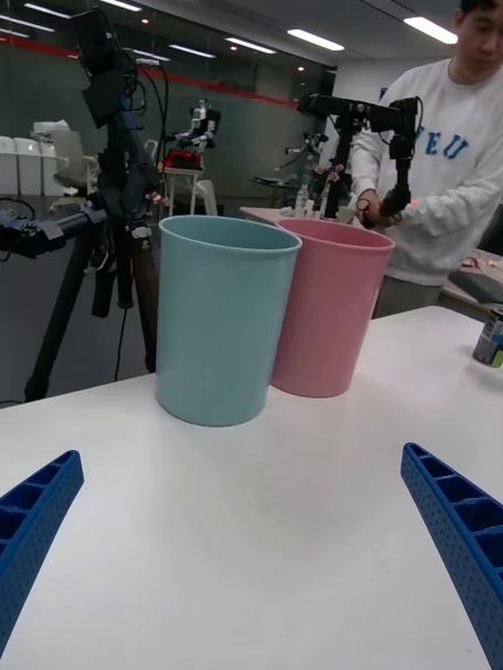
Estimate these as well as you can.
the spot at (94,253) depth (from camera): 60 cm
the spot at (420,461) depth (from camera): 14 cm
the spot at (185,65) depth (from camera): 455 cm
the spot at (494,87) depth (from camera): 100 cm
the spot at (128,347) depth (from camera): 204 cm
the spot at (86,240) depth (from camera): 59 cm
